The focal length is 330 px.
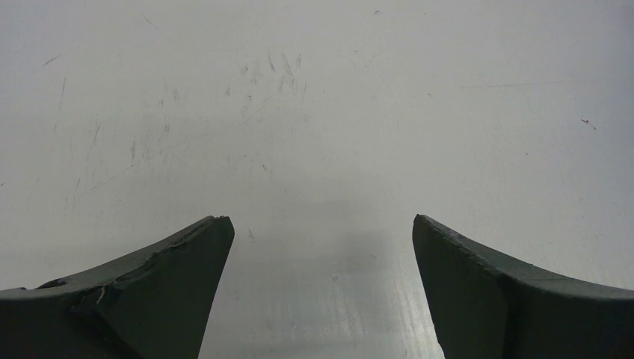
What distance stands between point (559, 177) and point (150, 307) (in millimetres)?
251

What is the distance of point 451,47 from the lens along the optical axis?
10.04 inches

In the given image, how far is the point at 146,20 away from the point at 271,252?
8.84 inches

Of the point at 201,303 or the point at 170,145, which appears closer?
the point at 201,303

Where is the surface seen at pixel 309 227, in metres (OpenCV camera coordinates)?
(-0.008, 0.029, 0.210)

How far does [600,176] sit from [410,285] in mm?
155

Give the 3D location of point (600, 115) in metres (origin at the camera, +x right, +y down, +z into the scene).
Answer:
(0.208, -0.050, 0.238)

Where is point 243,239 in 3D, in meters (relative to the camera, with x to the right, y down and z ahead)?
(-0.050, 0.036, 0.207)

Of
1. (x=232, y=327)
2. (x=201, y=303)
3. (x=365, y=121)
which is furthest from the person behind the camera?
(x=365, y=121)

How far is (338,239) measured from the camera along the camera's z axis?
0.21m

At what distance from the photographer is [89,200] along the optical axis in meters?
0.21

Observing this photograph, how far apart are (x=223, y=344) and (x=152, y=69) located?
0.21m

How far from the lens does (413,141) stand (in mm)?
230

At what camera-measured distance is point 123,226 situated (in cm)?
20.9

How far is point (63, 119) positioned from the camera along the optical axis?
0.24 meters

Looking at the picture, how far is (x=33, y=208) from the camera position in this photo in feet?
0.70

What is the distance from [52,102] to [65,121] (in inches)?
0.86

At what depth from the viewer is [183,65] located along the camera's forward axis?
25.4 centimetres

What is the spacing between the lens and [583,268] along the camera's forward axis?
199 millimetres

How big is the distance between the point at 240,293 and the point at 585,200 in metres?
0.23

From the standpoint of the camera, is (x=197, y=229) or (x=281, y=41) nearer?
(x=197, y=229)

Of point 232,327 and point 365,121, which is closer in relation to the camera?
point 232,327

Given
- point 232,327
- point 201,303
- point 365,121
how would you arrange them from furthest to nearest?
point 365,121
point 232,327
point 201,303
